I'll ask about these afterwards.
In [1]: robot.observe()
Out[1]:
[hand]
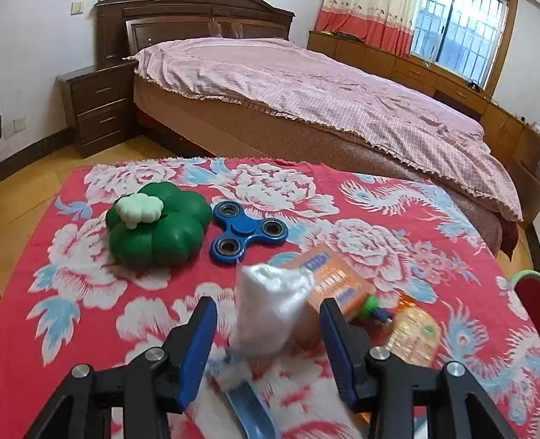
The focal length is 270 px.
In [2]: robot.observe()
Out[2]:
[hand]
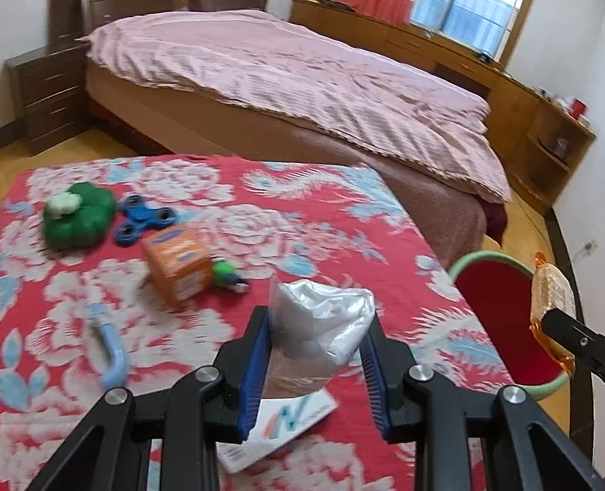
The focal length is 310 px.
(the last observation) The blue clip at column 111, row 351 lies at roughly 19.0 cm from the camera.
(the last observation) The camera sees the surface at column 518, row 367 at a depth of 43.1 cm.
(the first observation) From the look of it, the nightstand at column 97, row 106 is 116.9 cm from the camera.
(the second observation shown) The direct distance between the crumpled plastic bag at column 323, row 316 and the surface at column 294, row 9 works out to 369.6 cm.
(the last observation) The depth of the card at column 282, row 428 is 18.1 cm.
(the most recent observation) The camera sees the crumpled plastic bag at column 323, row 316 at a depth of 10.1 cm.
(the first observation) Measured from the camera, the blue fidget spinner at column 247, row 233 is 22.4 cm away.
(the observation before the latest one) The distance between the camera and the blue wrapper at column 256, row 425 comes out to 11.8 cm.
